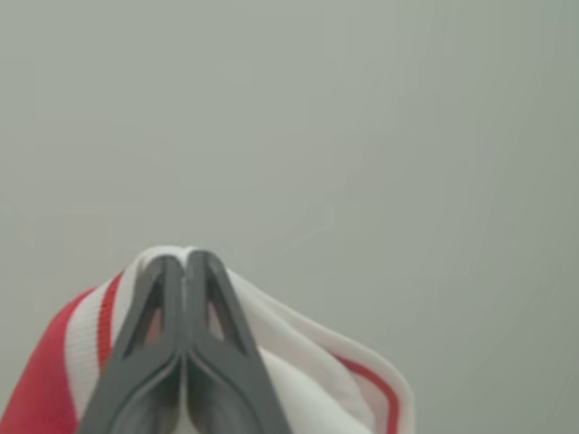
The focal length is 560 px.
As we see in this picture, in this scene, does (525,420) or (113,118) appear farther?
(525,420)

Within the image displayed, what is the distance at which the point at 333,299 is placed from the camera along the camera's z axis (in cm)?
60.5

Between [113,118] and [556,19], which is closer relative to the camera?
[113,118]

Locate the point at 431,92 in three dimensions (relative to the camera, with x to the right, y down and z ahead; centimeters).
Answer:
(14.3, -13.0, 62.4)

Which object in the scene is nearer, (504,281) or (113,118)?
(113,118)

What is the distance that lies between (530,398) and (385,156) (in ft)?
1.067

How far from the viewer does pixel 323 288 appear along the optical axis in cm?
60.0

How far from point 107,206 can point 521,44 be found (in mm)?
474

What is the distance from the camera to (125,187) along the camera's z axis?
20.82 inches

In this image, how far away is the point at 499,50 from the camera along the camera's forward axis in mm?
647

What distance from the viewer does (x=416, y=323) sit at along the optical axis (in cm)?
63.6

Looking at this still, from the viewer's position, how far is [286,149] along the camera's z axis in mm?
578

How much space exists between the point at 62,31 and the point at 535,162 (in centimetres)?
51.7

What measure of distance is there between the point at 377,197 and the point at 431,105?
0.366 ft

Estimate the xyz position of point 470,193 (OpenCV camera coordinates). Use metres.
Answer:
(0.188, -0.025, 0.647)

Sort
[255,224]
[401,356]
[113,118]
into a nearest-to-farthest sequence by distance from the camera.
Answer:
[113,118]
[255,224]
[401,356]

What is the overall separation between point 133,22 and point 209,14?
0.074 m

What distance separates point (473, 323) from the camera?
65.8 centimetres

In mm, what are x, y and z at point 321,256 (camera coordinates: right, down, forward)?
(30, 41, 598)

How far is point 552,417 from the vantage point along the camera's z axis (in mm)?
698

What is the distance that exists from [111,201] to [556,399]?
21.64 inches

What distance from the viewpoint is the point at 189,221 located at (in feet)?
1.809

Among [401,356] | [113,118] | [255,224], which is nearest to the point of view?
[113,118]
